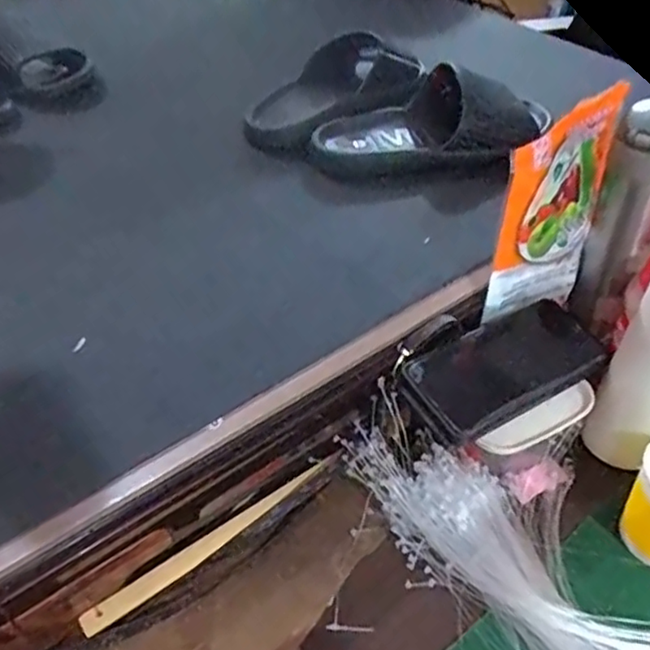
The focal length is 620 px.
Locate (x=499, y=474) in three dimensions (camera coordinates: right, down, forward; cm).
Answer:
(13.8, 11.8, 49.2)

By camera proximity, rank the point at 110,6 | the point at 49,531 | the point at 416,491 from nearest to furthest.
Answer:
the point at 49,531
the point at 416,491
the point at 110,6

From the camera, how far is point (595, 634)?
40.4 cm

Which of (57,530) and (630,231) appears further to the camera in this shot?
(630,231)

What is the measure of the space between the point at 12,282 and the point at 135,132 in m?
0.278

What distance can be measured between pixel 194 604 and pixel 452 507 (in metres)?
0.198

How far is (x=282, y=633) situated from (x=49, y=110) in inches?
24.15

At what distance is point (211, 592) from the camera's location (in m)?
0.437

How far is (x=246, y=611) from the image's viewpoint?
0.428 m

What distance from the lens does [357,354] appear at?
1.541 ft

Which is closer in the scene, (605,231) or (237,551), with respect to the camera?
(237,551)

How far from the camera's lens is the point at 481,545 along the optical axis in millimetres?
449

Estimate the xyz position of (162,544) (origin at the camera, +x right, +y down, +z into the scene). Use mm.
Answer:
(-113, 153, 433)

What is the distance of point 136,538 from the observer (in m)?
0.410

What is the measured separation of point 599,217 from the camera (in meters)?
0.561

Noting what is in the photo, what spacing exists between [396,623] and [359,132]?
466 mm

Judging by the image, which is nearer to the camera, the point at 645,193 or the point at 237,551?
the point at 237,551

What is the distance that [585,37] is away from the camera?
1249 mm

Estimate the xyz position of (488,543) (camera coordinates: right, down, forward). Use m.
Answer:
(0.119, 0.158, 0.450)

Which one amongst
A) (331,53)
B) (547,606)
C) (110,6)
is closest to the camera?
(547,606)

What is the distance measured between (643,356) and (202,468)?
1.051ft

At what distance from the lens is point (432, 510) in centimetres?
46.4

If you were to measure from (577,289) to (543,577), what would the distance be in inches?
11.08
